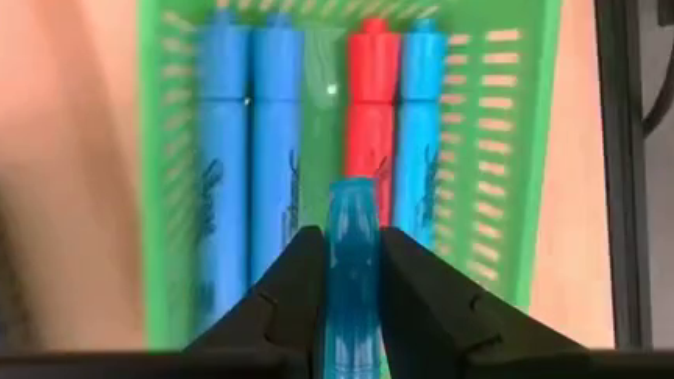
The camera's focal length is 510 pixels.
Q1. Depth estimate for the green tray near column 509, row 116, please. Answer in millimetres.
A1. 161

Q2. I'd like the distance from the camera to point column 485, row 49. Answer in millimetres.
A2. 168

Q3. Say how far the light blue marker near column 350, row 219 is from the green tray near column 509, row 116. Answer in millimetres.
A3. 85

